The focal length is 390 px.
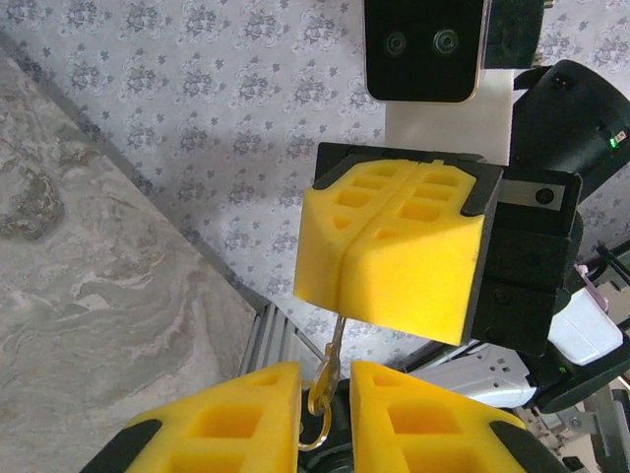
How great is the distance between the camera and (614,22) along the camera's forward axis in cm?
55.2

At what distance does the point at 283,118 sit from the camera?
61.6cm

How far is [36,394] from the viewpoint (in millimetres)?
307

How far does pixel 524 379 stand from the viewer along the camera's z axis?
41.4 centimetres

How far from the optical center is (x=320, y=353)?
771 millimetres

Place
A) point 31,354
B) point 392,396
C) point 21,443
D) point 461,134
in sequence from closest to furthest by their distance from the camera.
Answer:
point 392,396
point 461,134
point 21,443
point 31,354

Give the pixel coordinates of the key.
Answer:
(337, 340)

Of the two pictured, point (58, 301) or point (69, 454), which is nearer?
point (69, 454)

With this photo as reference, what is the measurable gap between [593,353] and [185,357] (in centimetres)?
44.5

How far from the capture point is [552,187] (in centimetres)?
14.0

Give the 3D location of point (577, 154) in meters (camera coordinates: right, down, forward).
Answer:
(0.133, -0.043, 0.198)

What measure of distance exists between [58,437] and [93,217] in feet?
0.858

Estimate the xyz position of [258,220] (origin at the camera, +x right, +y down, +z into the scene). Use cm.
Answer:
(-10.8, -3.0, 68.1)

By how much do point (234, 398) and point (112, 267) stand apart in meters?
0.445

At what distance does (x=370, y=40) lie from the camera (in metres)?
0.141

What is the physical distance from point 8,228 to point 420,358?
2.239 feet

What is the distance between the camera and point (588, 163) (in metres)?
0.198

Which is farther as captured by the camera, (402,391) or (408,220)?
(408,220)
